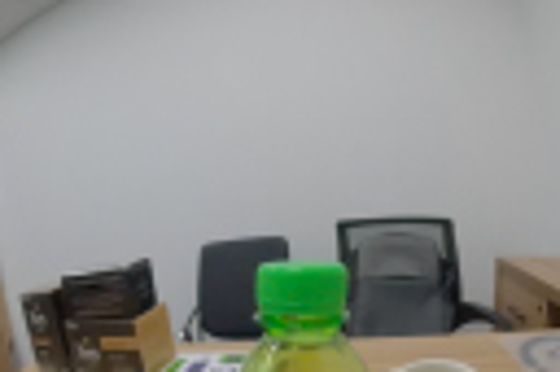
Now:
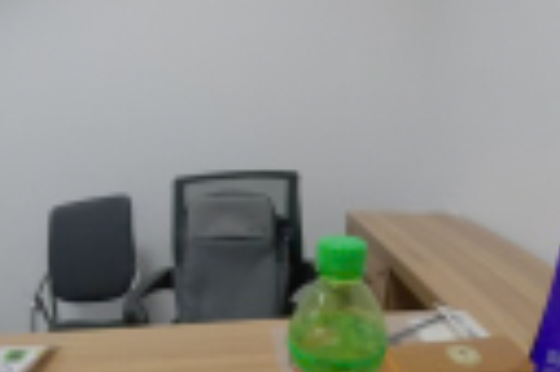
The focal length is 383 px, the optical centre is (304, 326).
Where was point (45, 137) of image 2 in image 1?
[188, 177]
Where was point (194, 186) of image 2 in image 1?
[357, 229]
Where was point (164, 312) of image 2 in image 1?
hidden
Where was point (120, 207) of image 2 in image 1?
[278, 248]
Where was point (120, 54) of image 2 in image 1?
[261, 101]
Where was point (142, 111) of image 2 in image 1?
[289, 158]
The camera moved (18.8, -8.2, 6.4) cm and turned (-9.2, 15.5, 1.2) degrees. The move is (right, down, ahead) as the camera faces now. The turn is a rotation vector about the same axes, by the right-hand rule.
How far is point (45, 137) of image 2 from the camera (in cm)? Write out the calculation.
Match in image 1: (188, 177)
Lens distortion: too large to triangulate
Estimated depth ≈ 123.7 cm
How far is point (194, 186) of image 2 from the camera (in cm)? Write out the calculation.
Match in image 1: (357, 229)
Lens distortion: too large to triangulate
Estimated depth ≈ 114.1 cm
